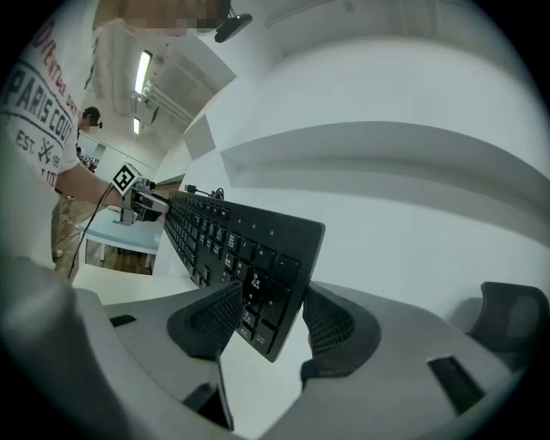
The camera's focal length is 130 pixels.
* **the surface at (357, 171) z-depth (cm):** 40
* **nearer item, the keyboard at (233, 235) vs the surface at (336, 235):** keyboard at (233, 235)
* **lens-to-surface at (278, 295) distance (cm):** 8
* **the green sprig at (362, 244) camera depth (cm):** Not in this picture.
